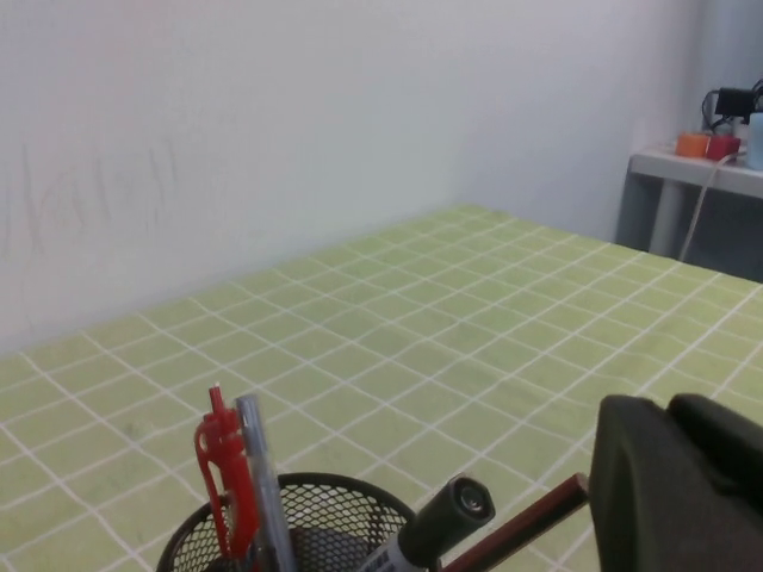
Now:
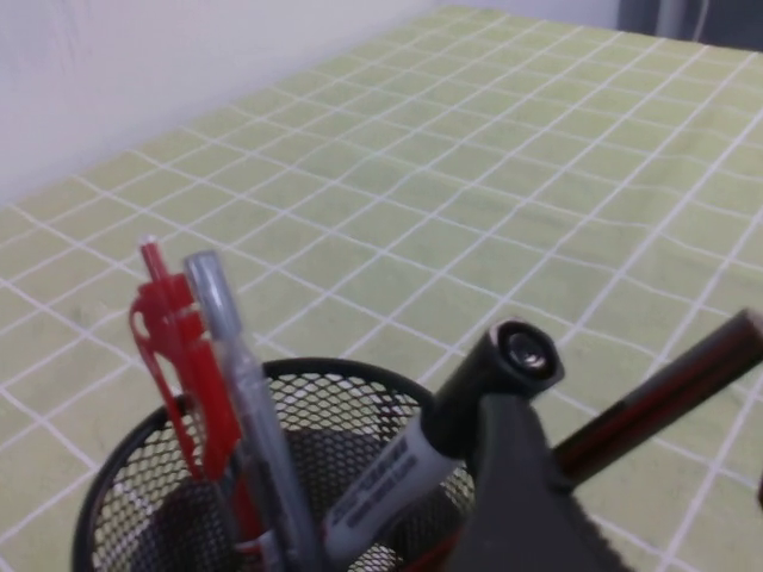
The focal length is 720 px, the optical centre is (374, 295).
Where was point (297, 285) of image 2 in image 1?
[311, 423]
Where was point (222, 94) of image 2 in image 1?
[267, 259]
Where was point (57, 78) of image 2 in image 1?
[140, 235]
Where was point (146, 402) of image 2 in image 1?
[179, 504]
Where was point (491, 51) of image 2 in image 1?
[496, 247]
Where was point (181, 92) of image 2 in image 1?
[235, 254]
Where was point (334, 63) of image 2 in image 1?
[363, 243]
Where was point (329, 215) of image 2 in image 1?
[345, 368]
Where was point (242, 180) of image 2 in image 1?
[276, 332]
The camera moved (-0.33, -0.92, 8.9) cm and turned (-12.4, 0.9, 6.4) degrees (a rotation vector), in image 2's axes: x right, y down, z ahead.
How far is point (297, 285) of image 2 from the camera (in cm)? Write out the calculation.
Same point in image 1: (311, 423)
Lens distortion: small
Corrected for the turn = (311, 423) rotated by (12.4, -0.9, -6.4) degrees = (306, 273)
Shift in y = 273 − 285 = -12 px
Pixels from centre = 273 − 295 = -22 px
Depth = (focal length × move down − pixels from centre × move ahead) ÷ shift = (720 × (-0.92) − (-22) × 8.9) ÷ (-12) = (-662.4 − (-195.8)) ÷ (-12) = -466.6 ÷ (-12) = 38.9 cm
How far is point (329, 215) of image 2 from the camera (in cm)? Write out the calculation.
Same point in image 1: (345, 368)
Lens distortion: small
Corrected for the turn = (345, 368) rotated by (12.4, -0.9, -6.4) degrees = (333, 215)
Shift in x = 333 − 329 = 4 px, too small to triangulate
Depth ≈ 45.0 cm
